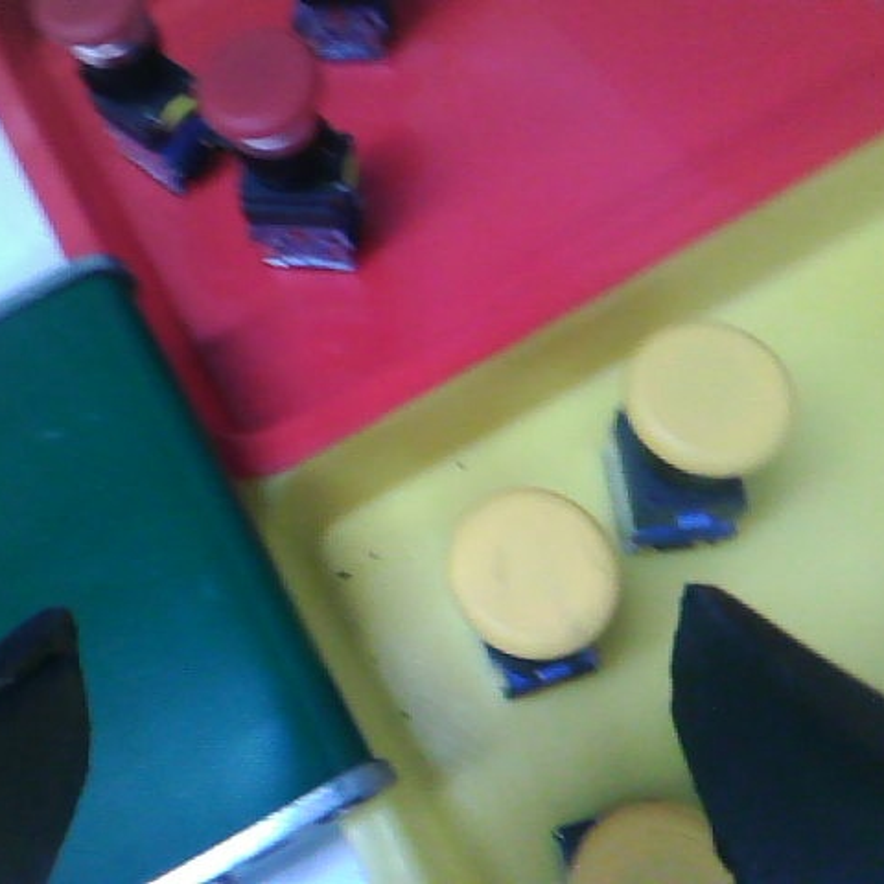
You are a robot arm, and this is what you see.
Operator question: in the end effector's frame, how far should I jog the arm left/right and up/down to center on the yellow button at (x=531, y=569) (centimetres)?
3.3 to the right, then 3.2 down
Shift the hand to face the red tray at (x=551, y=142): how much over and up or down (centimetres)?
6.3 to the right, then 4.9 up
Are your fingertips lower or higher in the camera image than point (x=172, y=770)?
higher
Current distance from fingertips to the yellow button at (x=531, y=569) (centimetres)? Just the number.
9.3
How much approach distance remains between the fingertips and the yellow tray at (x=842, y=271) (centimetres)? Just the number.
20.5
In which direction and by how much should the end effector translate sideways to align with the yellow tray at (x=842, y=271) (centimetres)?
15.3 to the right
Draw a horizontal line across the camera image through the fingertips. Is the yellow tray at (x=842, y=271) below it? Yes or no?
no
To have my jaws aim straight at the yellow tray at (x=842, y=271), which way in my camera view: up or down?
up
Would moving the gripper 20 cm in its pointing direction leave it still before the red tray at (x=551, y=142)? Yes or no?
yes
